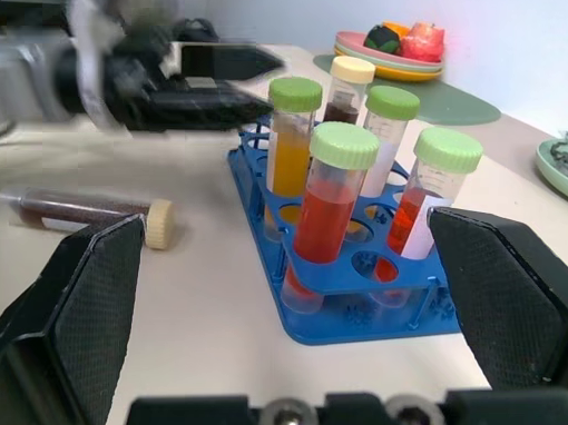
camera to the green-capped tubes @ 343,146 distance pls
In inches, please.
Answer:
8.1
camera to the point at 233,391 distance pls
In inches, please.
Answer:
8.7
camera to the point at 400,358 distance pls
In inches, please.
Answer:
10.3
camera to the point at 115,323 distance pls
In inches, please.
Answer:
3.2
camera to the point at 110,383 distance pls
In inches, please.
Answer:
3.0
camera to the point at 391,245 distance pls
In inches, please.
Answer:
10.5
